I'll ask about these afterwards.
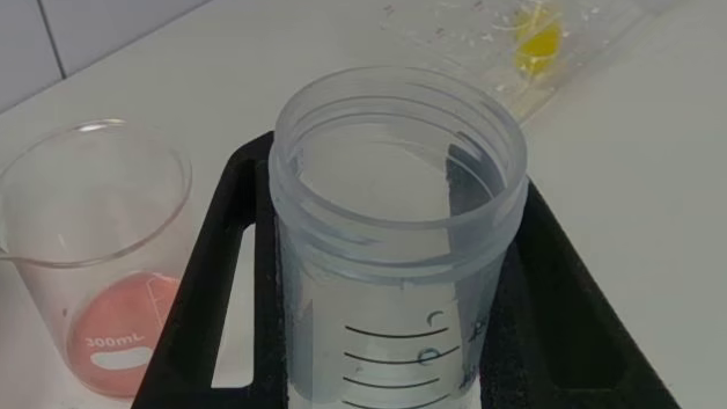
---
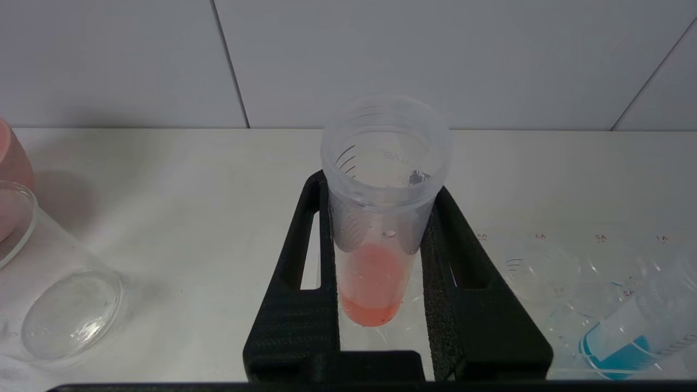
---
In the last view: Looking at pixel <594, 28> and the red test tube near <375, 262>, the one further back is pixel <594, 28>.
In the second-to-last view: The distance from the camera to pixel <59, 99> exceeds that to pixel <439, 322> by 15.2 inches.
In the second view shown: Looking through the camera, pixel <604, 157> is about 14.1 inches away.
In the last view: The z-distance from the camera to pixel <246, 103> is 14.6 inches.
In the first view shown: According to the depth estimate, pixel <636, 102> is 19.1 inches from the camera.
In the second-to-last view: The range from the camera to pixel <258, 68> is 20.0 inches.
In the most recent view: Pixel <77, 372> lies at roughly 9.4 inches from the camera.
